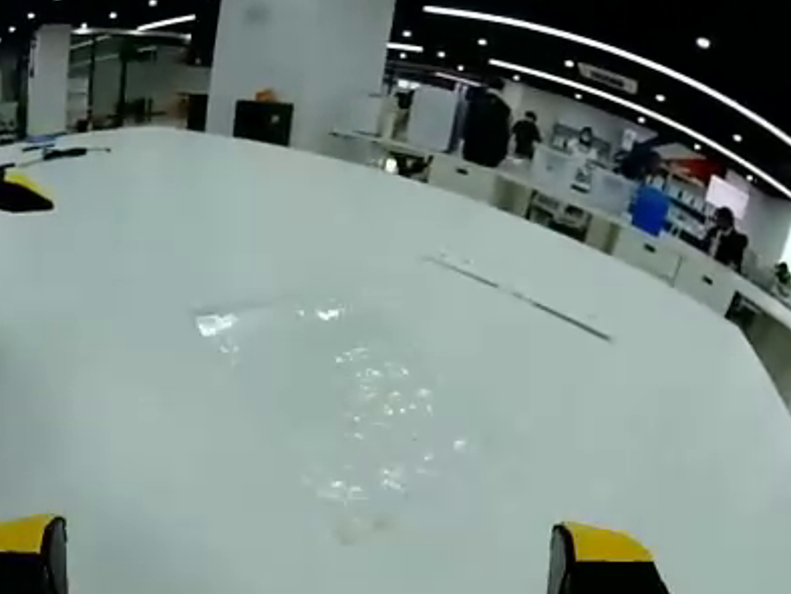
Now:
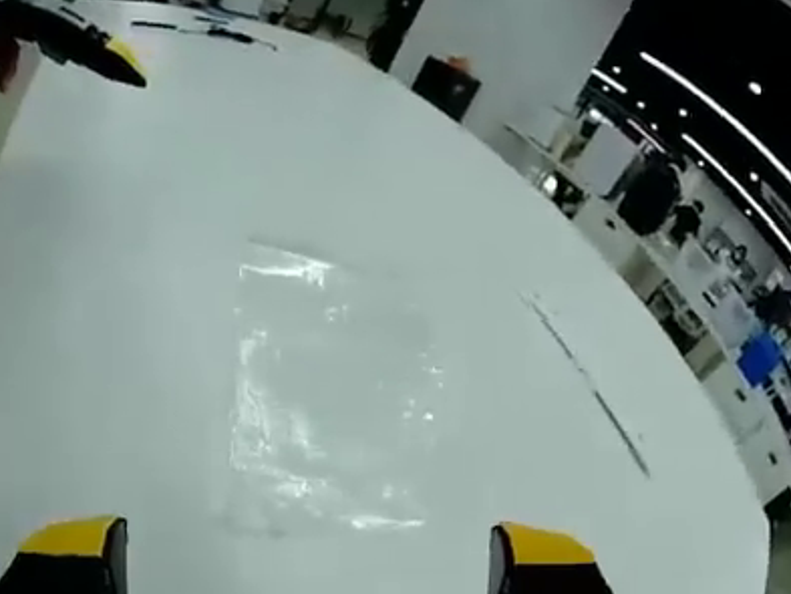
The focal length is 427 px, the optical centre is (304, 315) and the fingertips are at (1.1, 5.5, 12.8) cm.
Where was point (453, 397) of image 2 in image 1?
[431, 363]
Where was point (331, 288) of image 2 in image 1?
[282, 324]
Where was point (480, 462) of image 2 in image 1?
[483, 399]
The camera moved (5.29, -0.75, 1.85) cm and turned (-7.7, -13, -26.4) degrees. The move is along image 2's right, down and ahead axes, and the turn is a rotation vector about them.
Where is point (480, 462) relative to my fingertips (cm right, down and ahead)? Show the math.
Same point in image 1: (483, 399)
Lens distortion: too large to triangulate
Estimated depth ≈ 28.0 cm
Right of the camera ≈ 12.8 cm
Down from the camera ≈ 10.7 cm
Offset = (right, down, depth) - fingertips = (12.8, 10.7, 28.0) - (1.1, 5.5, 12.8) = (11.7, 5.2, 15.2) cm
If I closed now, would that point be between the fingertips? no
